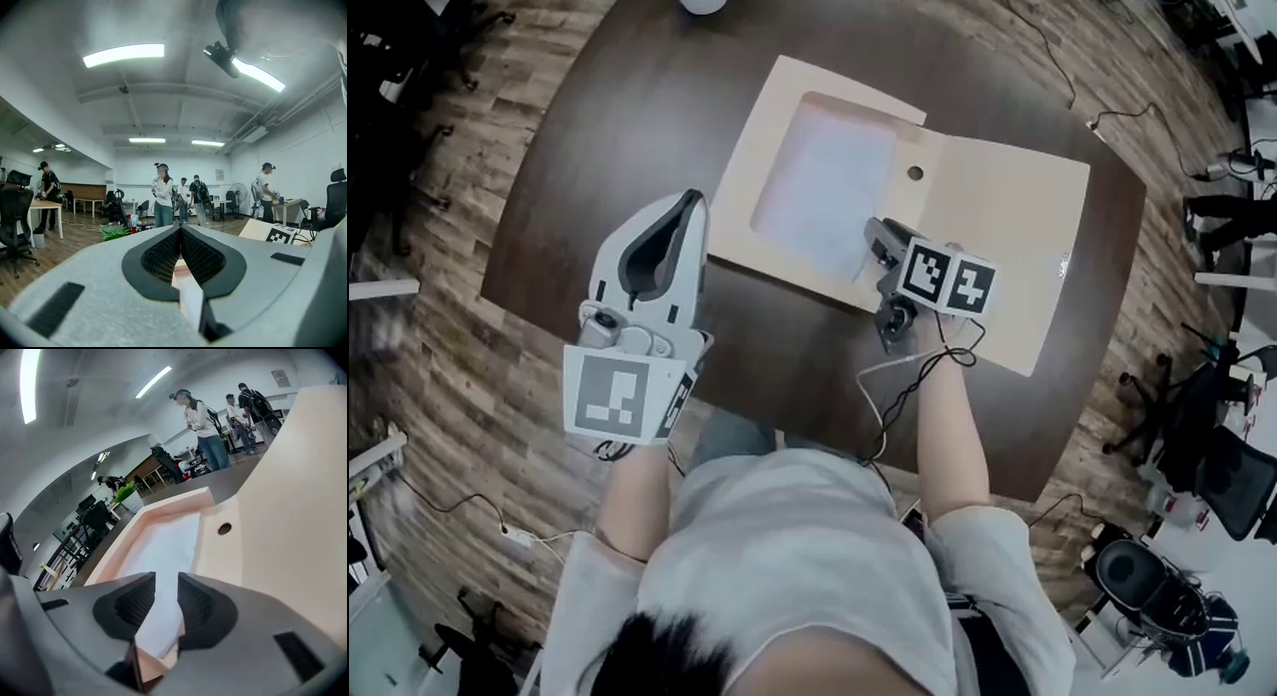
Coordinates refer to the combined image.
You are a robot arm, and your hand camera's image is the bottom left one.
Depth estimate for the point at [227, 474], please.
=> 32.9 cm
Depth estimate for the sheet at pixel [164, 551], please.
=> 20.0 cm
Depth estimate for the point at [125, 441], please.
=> 262.1 cm
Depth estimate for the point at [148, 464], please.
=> 484.1 cm
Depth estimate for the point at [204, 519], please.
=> 21.4 cm
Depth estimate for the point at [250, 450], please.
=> 213.7 cm
